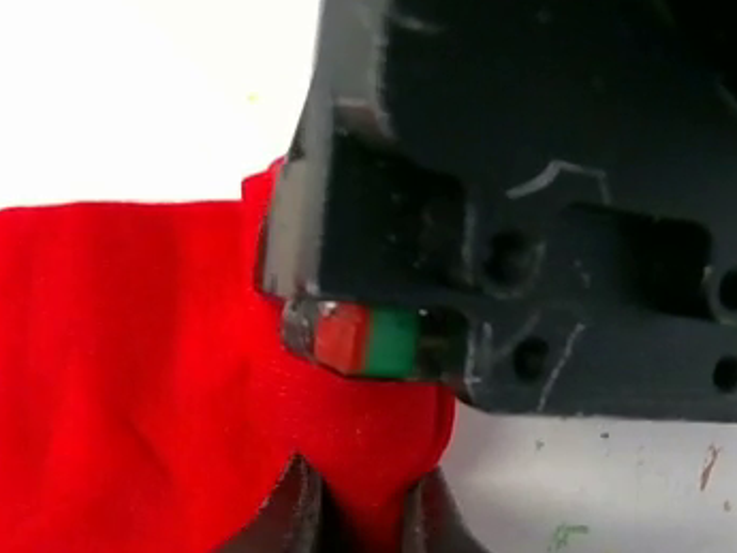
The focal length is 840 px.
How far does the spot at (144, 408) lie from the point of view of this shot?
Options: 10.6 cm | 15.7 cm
15.7 cm
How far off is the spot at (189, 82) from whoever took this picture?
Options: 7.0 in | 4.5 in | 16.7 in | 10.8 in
7.0 in
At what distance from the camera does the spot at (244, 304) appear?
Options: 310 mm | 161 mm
161 mm
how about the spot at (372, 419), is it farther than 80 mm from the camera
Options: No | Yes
Yes
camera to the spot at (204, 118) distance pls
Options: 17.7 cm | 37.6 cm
17.7 cm
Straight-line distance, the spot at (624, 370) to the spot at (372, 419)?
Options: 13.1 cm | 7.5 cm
7.5 cm
